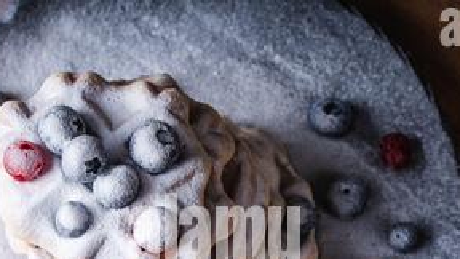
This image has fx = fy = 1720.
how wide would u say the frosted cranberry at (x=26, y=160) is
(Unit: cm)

Approximately 1.3 cm

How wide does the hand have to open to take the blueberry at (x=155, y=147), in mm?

Approximately 15 mm

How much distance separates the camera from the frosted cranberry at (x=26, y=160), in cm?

Approximately 49.7 cm

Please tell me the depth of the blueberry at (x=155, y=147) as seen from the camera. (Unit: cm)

Approximately 48.7 cm

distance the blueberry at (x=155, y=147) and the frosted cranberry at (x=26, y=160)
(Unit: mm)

Approximately 39 mm

